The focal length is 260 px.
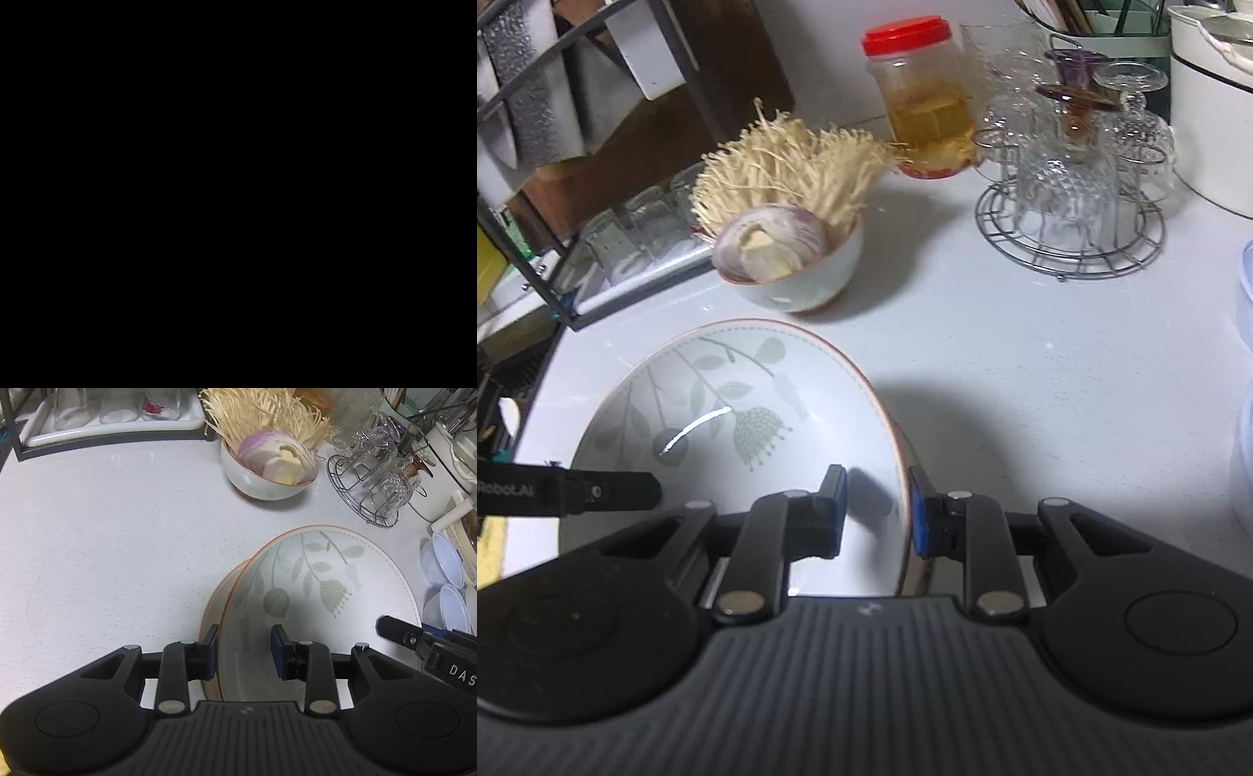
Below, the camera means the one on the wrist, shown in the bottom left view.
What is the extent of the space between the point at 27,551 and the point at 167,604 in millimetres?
161

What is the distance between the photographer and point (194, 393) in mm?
319

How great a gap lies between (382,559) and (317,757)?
183 mm

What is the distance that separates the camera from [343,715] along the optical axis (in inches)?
2.23

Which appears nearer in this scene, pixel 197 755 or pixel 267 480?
pixel 197 755

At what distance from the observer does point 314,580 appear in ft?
0.635

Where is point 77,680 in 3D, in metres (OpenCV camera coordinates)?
(-0.050, 0.031, 0.064)

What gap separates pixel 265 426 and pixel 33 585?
0.285 m

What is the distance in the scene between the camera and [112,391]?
254 mm

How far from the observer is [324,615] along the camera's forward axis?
19.9 centimetres

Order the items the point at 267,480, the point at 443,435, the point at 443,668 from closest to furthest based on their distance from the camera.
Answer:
the point at 443,668, the point at 267,480, the point at 443,435

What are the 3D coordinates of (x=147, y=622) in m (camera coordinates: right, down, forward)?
(-0.079, 0.036, 0.213)

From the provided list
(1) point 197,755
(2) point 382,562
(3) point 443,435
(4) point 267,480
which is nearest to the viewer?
(1) point 197,755

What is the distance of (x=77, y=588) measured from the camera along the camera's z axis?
20.1cm

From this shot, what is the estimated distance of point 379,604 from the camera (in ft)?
0.643

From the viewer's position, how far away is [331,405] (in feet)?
1.193

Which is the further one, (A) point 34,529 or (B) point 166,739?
(A) point 34,529

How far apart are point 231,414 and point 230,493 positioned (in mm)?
99

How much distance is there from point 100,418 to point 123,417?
1.47 inches

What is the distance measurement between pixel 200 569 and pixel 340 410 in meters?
0.413

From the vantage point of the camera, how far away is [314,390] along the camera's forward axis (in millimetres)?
331

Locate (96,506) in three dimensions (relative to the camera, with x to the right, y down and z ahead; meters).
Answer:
(-0.152, -0.078, 0.236)
